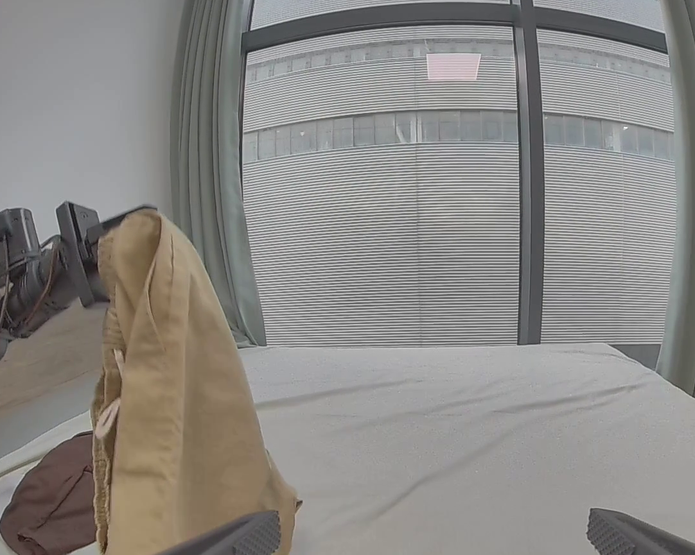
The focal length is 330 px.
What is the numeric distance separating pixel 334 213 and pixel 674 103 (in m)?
1.71

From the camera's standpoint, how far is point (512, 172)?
4.659 ft

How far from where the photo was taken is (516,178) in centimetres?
141.7

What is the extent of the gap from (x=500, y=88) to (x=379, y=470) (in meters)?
1.68

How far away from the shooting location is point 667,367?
39.76 inches

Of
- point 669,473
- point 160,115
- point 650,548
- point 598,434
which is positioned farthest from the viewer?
point 160,115

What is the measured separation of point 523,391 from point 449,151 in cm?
113.6

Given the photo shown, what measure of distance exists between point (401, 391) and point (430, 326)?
2.196 ft

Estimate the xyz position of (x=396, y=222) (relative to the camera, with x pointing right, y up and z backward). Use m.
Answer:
(0.220, 0.258, -1.553)

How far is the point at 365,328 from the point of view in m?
1.61

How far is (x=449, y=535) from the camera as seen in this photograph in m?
0.36

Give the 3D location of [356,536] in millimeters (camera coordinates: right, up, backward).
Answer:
(-6, -366, -390)

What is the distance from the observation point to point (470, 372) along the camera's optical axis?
101.2 cm

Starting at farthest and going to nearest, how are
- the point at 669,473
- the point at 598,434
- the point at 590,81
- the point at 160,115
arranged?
the point at 160,115 → the point at 590,81 → the point at 598,434 → the point at 669,473

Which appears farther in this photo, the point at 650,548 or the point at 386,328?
the point at 386,328

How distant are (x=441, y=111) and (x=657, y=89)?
1112 mm

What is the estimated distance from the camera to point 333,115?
158.7cm

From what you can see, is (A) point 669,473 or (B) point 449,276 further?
(B) point 449,276

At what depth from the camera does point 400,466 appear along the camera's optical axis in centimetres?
55.1

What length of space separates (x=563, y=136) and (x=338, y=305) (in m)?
1.31

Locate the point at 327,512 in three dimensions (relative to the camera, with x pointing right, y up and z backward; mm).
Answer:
(-50, -366, -451)

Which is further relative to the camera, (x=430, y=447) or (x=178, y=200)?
(x=178, y=200)

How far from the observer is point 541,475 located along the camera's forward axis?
1.447 ft
